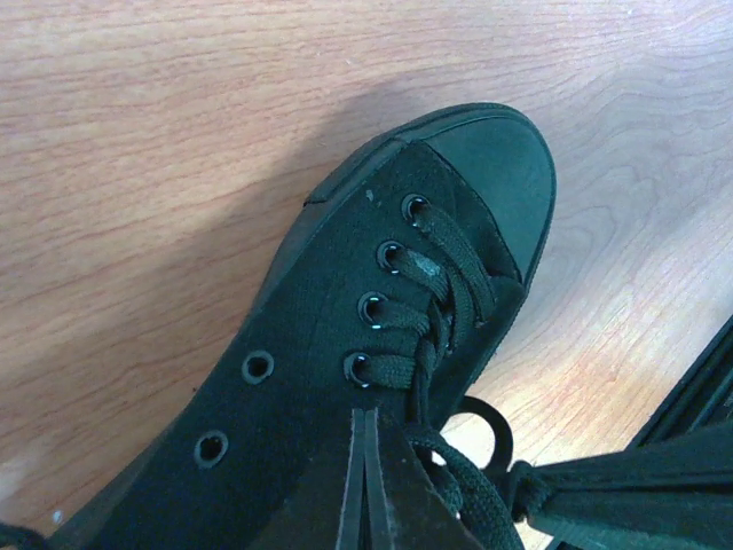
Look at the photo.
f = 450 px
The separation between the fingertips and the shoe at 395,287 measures 4.4 centimetres.
